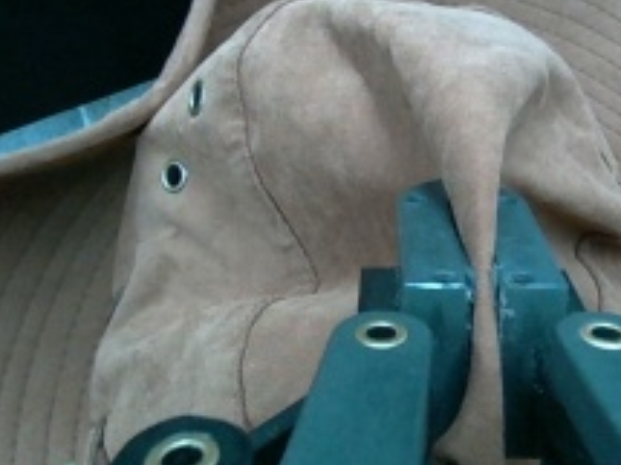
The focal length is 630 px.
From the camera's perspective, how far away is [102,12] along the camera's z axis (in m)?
1.184

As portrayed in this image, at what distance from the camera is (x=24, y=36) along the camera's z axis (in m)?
1.155

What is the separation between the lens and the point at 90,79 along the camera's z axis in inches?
50.63

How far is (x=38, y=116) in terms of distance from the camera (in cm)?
129.8

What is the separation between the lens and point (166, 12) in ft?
4.064
